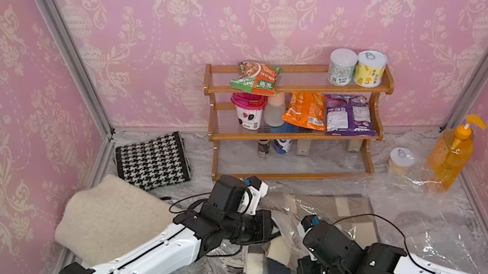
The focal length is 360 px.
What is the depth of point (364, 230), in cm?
91.2
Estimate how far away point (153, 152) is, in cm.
110.8
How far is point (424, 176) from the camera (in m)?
1.073
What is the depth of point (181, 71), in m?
1.081
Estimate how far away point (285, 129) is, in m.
1.068
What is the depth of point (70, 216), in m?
0.957
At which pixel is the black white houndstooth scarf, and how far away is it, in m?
(159, 162), 1.086 m
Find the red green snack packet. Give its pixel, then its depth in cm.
(256, 77), 89.0 cm
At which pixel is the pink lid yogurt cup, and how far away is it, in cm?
(248, 106), 94.1 cm
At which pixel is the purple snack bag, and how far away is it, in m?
(348, 115), 1.015 m
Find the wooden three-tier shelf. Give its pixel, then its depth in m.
(248, 103), 0.952 m
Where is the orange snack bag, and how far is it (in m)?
(305, 109), 1.022 m
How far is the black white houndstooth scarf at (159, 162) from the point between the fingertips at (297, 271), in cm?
54.1
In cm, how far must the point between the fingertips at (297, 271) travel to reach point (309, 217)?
14.8
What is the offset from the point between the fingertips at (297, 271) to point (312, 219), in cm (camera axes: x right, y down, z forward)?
2.3, -13.1, -6.7
